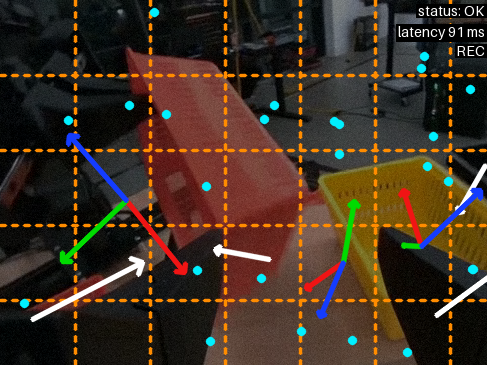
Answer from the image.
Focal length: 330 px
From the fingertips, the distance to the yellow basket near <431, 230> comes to ten inches.
